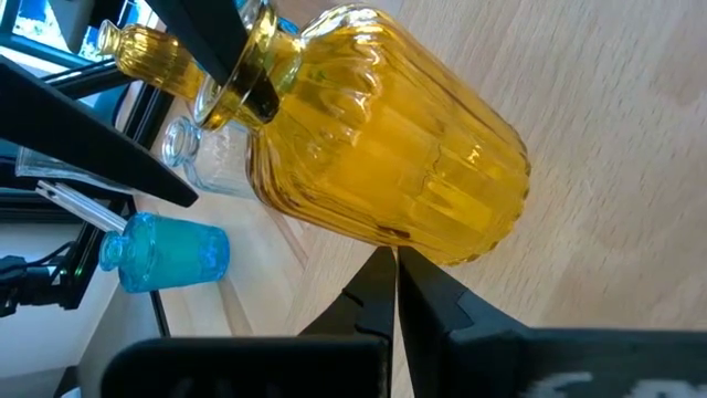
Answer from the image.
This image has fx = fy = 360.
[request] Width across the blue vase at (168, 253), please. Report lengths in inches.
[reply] 2.4
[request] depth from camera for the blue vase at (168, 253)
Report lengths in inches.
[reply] 12.0
